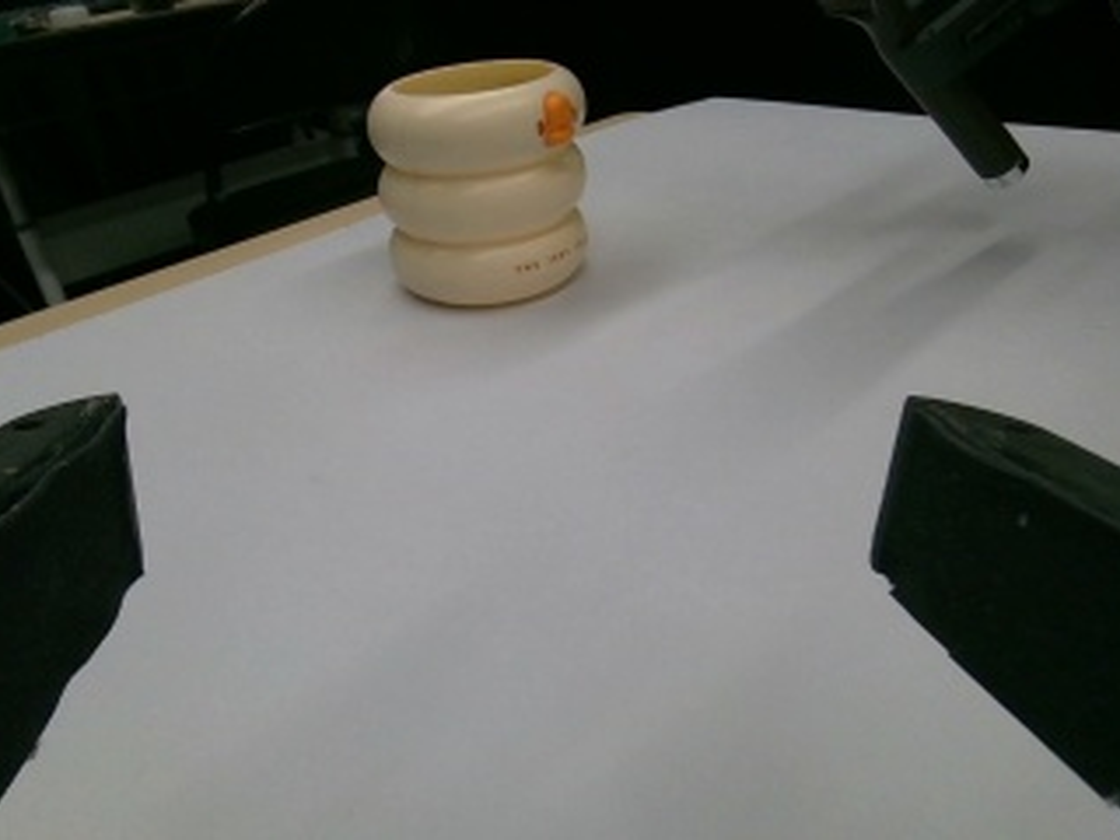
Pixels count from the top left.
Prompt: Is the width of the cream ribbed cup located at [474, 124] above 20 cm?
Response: Nope

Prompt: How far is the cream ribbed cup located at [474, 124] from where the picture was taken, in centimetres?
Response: 32.5 cm

